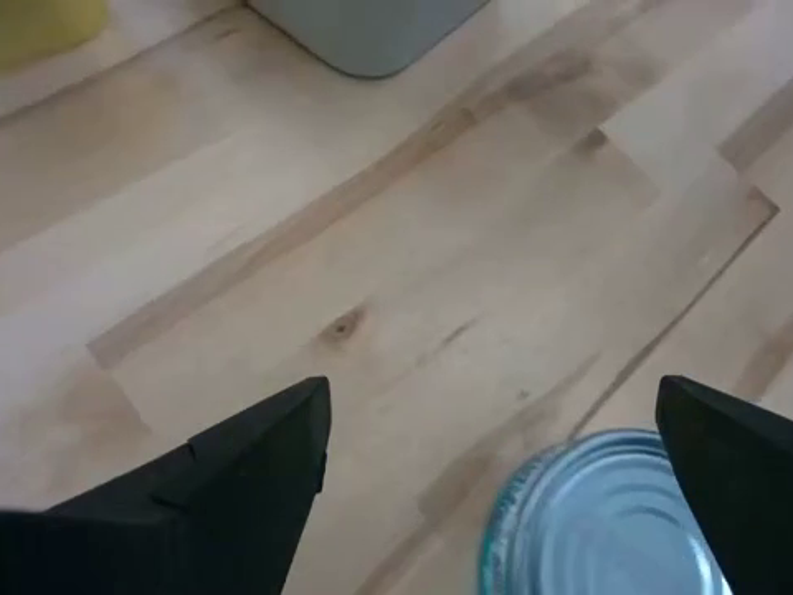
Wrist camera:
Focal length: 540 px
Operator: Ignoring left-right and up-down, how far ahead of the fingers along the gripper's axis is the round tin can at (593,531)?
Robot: Approximately 2 cm.
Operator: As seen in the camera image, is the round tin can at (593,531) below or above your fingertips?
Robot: Below.
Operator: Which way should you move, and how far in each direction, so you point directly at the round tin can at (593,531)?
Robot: Right 3 cm, then down 6 cm.
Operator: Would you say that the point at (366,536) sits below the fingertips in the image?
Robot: Yes.
